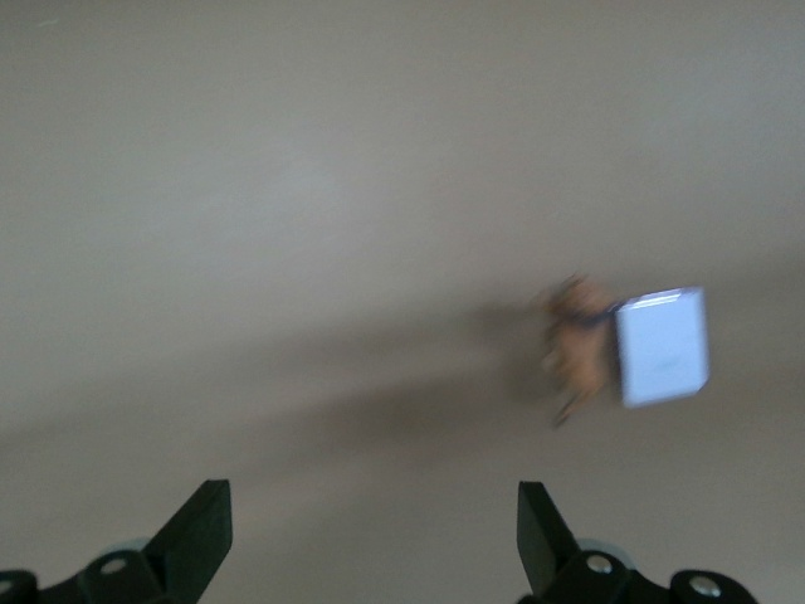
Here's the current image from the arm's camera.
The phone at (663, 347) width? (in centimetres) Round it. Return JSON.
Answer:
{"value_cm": 8}
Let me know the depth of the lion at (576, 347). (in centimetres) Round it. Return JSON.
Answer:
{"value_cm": 38}
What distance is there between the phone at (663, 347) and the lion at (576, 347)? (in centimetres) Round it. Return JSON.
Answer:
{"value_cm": 9}
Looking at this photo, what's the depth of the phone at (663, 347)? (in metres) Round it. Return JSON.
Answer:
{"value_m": 0.41}
